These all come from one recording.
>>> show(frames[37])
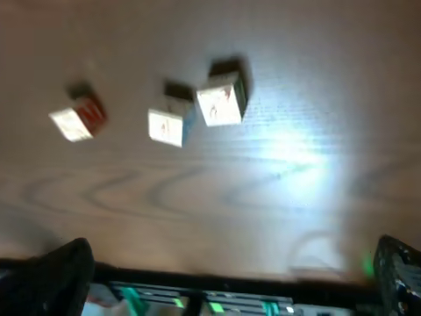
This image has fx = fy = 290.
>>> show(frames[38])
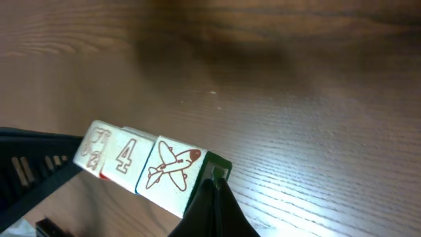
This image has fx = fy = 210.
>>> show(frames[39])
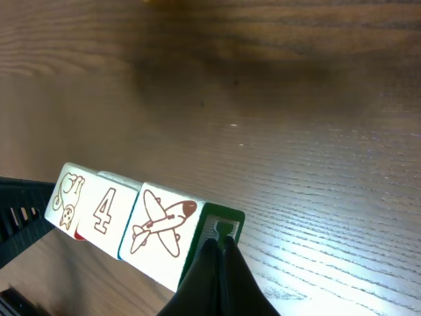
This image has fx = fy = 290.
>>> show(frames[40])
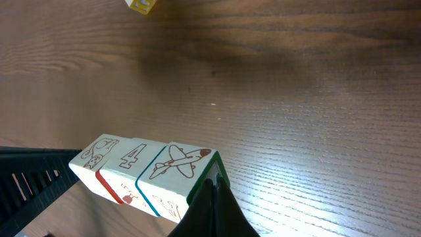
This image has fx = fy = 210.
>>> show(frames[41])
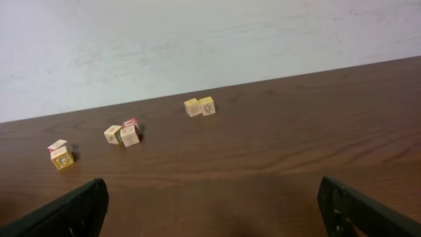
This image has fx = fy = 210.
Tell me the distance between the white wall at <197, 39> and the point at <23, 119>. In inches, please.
about 25 inches
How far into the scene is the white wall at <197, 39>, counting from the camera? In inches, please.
about 22 inches
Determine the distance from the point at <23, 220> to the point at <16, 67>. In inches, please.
about 30 inches
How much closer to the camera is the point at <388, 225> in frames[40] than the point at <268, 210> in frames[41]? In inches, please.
4 inches
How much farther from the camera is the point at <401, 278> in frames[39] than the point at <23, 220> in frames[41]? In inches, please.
5 inches
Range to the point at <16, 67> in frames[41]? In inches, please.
about 24 inches
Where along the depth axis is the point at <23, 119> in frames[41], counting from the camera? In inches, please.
about 28 inches
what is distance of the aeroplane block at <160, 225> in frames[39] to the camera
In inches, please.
about 4 inches
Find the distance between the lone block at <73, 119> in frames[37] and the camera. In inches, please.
about 11 inches
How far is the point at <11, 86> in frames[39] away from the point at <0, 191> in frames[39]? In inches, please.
about 17 inches
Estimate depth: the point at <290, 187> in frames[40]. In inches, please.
about 8 inches
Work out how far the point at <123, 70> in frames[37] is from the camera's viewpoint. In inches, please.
about 10 inches
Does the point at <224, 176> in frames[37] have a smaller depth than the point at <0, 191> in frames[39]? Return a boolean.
false
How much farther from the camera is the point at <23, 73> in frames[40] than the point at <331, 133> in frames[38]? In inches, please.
14 inches
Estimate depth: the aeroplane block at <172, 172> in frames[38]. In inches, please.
about 4 inches
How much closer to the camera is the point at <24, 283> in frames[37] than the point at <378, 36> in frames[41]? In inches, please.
18 inches
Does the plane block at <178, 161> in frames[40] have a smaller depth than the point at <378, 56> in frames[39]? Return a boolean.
true
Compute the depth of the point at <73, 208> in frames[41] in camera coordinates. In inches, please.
about 3 inches
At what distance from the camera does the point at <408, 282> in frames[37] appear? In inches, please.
about 3 inches
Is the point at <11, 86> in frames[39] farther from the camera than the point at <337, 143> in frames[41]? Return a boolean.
true
